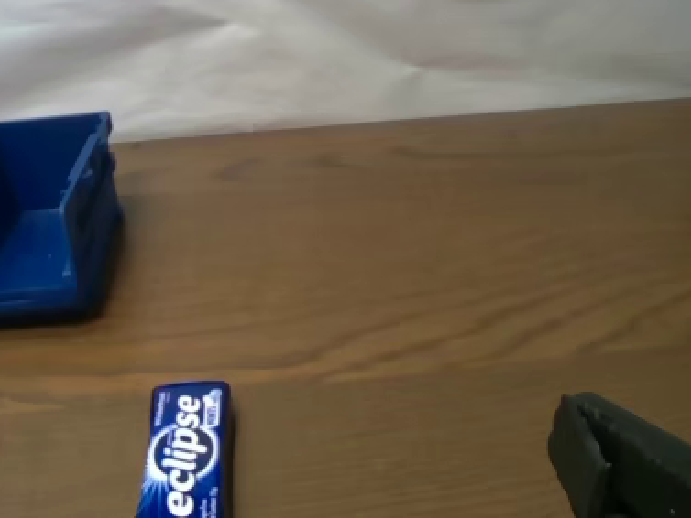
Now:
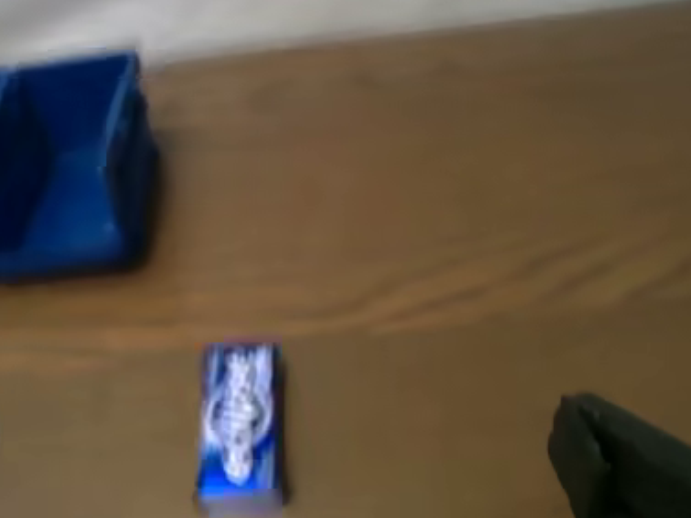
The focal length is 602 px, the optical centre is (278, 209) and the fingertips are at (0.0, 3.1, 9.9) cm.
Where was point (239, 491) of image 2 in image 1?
out of view
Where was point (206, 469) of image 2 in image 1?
[146, 508]
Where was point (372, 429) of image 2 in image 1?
[325, 474]
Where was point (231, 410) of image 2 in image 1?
[177, 449]
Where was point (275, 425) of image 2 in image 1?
[222, 466]
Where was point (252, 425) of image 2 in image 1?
[198, 463]
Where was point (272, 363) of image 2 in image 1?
[221, 402]
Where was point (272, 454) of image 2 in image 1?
[217, 495]
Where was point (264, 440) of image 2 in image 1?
[210, 479]
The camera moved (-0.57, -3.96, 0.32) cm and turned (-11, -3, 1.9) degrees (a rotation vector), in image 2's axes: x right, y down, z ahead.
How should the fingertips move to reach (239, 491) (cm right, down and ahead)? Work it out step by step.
In image 1: out of view, so can't triangulate
Estimated depth: about 24.8 cm
Right of the camera = (x - centre x) * depth / focal length = (239 - 278) * 24.8 / 602 = -1.6 cm
Down from the camera = (y - centre y) * depth / focal length = (491 - 209) * 24.8 / 602 = 11.6 cm
From the fingertips = (right, down, depth) - fingertips = (-1.6, 11.6, 24.8) - (0.0, 3.1, 9.9) = (-1.6, 8.5, 14.9) cm
Between the fingers? no
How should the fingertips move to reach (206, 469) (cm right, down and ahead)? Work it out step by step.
In image 1: (146, 508)
Lens distortion: small
Without the rotation = (146, 508) rotated by (11, 3, -1.9) degrees = (194, 376)
Parallax in y = 376 - 469 = -93 px
Pixels from centre = 376 - 209 = 167 px
Depth = (focal length * move down - pixels from centre * move ahead) / parallax = (602 * (-3.96) - 167 * 0.32) / (-93) = (-2383.92 - 53.44) / (-93) = -2437.36 / (-93) = 26.2 cm
Right of the camera: about -3.2 cm
Down from the camera: about 11.4 cm
From the fingertips = (right, down, depth) - fingertips = (-3.2, 11.4, 26.2) - (0.0, 3.1, 9.9) = (-3.2, 8.3, 16.3) cm
Between the fingers? no
